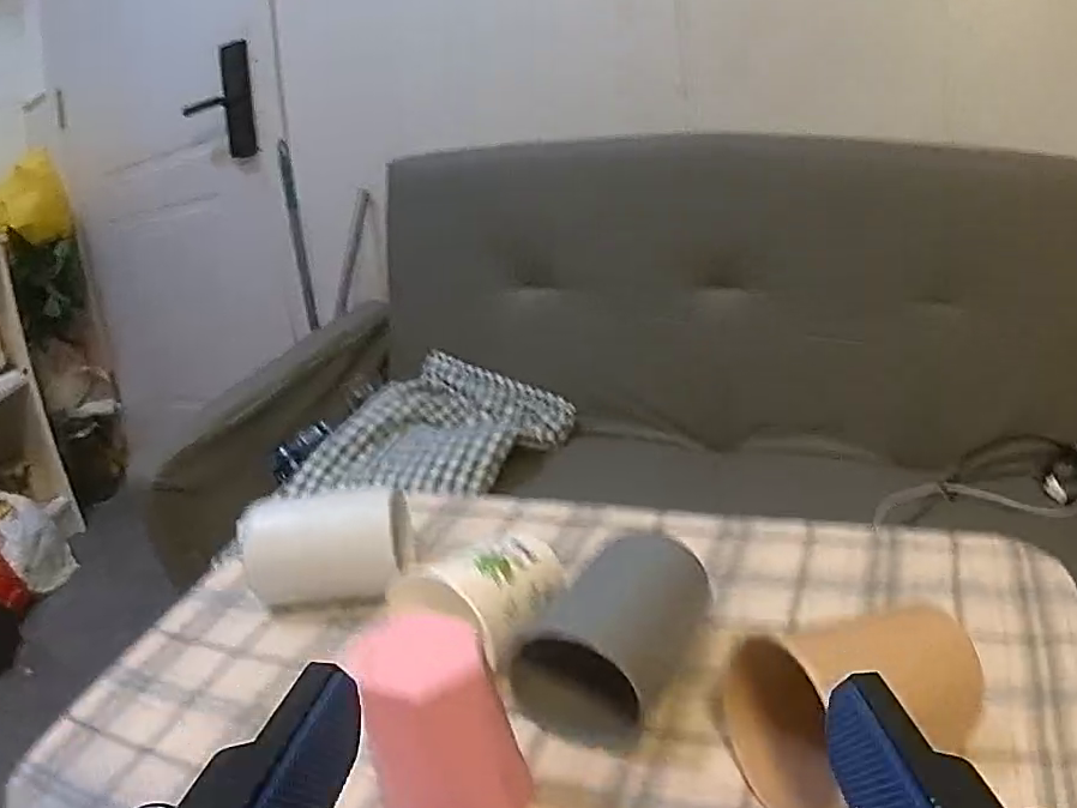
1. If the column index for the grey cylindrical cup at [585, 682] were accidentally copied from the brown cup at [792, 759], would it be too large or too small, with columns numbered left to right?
too large
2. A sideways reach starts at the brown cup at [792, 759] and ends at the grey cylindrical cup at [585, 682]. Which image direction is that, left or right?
left
